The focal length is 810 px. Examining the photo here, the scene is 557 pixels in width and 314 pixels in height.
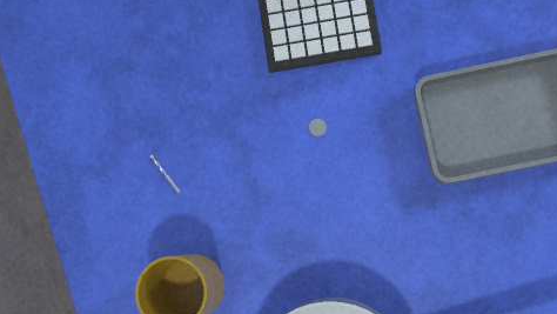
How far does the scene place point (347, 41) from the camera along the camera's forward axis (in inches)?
35.70

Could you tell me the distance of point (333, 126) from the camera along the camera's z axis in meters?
0.92

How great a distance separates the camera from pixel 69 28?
0.96 meters

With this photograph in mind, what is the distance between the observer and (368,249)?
898 mm

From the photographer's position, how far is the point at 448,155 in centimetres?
89.6
